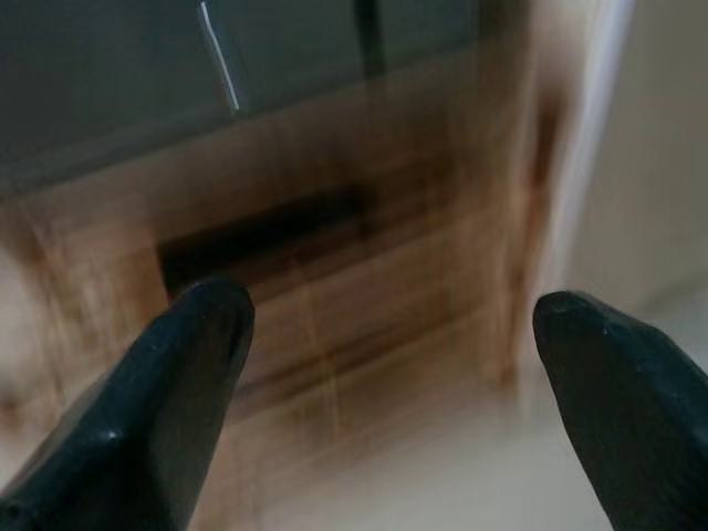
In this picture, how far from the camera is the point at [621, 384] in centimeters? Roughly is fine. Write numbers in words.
seven centimetres

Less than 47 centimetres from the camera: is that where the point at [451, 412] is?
no

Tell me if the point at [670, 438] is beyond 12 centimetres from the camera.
no

